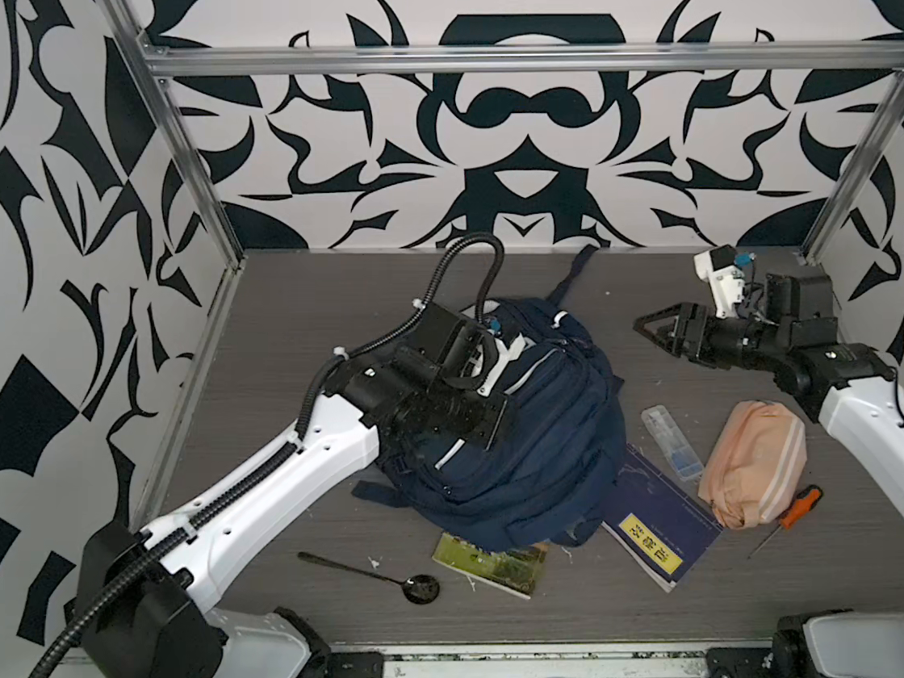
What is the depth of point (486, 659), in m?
0.786
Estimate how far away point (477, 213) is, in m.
1.220
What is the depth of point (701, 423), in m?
0.991
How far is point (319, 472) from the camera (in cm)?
48.3
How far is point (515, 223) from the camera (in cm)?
124.3
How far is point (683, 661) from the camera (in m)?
0.777
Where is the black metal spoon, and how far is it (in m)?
(424, 589), 0.807 m
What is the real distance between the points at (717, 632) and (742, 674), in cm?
5.3
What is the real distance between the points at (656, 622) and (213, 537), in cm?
60.8
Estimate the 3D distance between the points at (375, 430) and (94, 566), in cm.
21.2
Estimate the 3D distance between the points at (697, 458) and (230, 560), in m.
0.704
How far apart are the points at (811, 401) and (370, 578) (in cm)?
60.9
